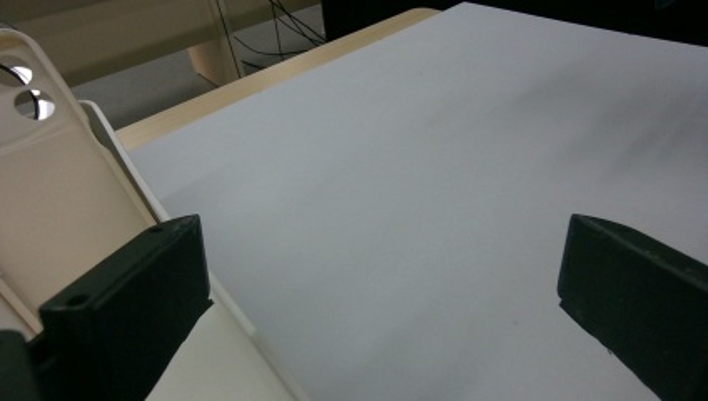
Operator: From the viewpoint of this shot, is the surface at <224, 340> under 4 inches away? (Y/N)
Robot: N
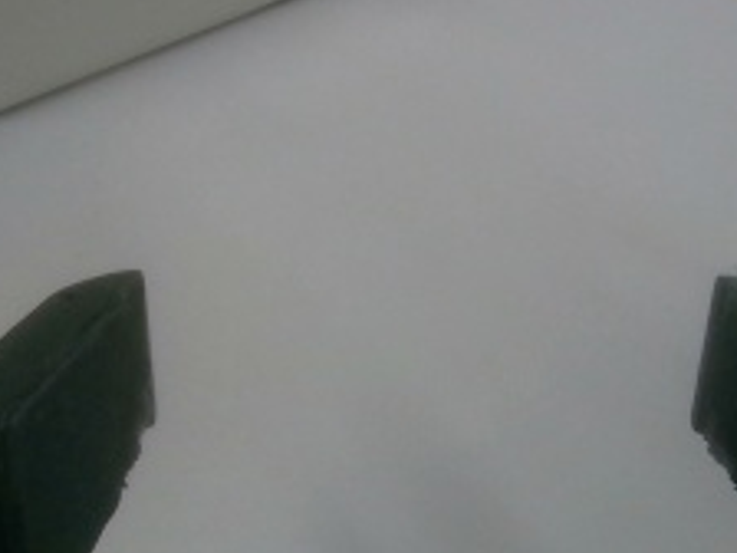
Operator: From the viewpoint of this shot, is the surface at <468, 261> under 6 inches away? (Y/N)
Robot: N
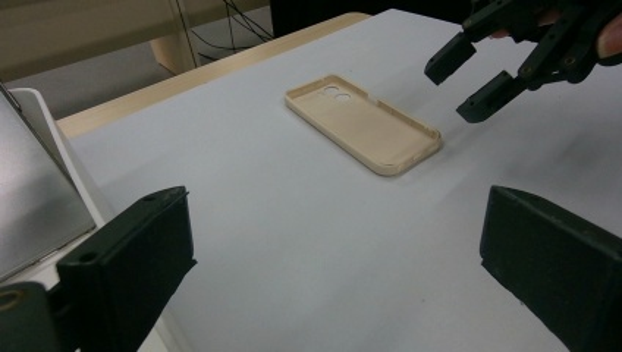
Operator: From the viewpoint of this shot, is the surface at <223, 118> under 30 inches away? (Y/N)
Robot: Y
